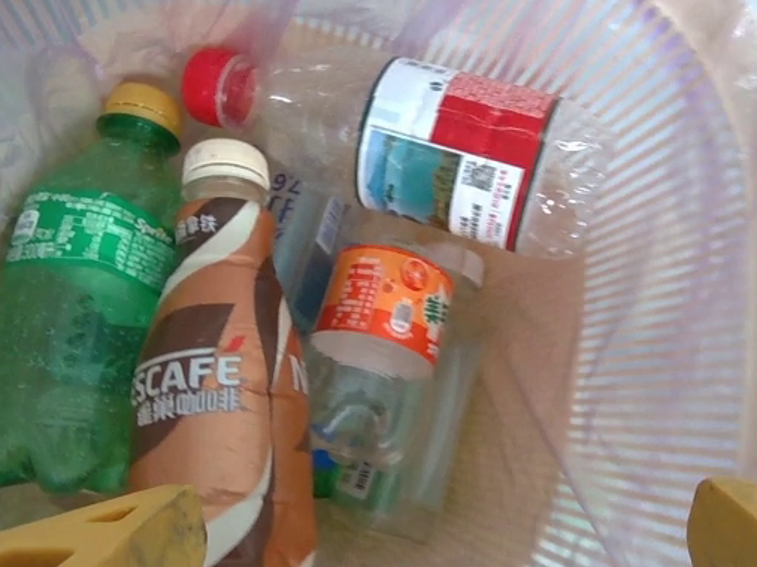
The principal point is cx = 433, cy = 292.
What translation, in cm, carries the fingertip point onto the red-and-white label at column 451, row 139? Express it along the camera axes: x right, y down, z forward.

(0.4, -8.9, 11.3)

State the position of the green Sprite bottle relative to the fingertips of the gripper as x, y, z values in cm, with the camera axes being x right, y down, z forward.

(-12.5, -1.6, 9.6)

